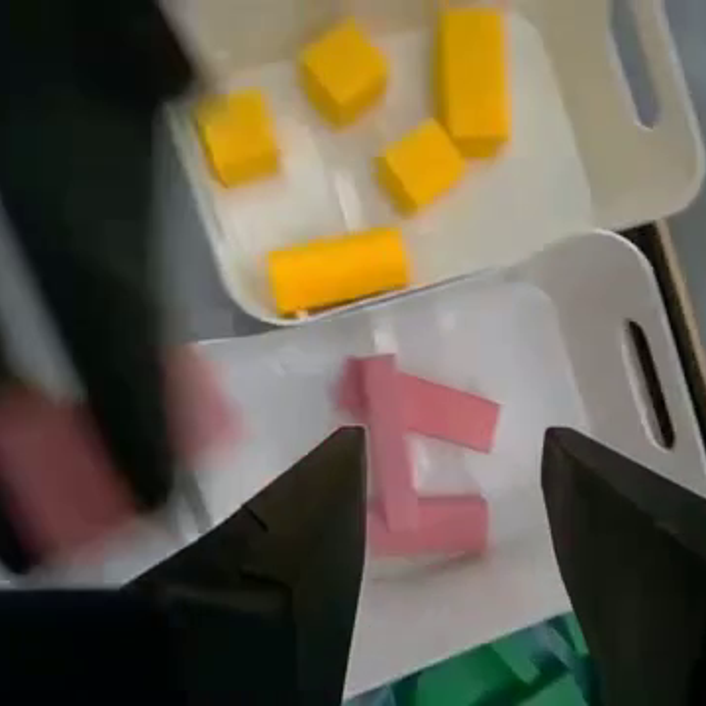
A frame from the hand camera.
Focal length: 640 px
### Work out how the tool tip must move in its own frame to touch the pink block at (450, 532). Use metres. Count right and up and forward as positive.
(0.020, -0.130, 0.160)

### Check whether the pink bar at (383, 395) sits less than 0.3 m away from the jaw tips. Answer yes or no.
Yes

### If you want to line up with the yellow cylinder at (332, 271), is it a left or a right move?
left

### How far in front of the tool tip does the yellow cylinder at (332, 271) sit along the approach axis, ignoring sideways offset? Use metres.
0.184

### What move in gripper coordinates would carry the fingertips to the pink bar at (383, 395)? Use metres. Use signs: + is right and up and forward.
(-0.012, -0.066, 0.177)

